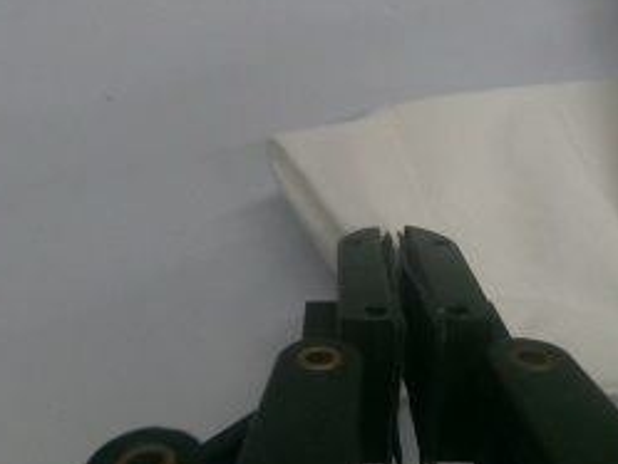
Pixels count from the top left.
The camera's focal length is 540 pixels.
Input: Is it more than 60 mm from the camera to pixel (127, 274)? (yes/no)
Output: yes
Input: Is pixel (93, 68) more distant from the camera than 70 mm? (yes/no)
Output: yes
Input: Give the depth of pixel (103, 351) relative to the camera. Answer in mm.
Output: 110 mm
Input: Camera-to-pixel (147, 207) range in mm?
Output: 127 mm
Input: Give me the depth of pixel (100, 405). Answer in mm.
Output: 105 mm
